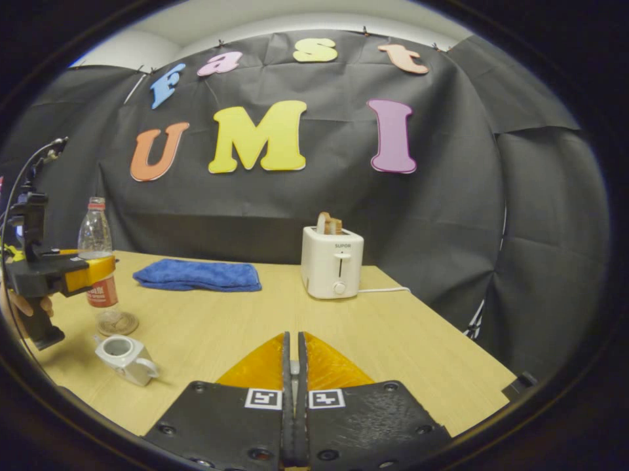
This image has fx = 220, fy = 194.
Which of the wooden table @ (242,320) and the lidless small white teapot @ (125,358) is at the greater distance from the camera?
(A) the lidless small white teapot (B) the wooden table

B

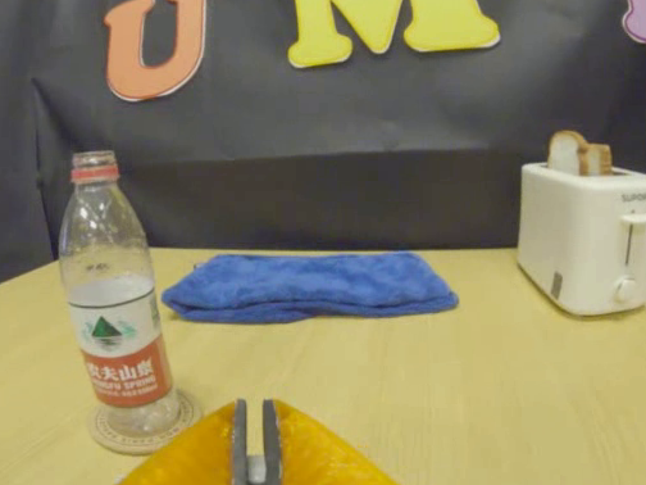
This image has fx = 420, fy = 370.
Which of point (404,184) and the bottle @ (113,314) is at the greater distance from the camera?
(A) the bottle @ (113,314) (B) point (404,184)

B

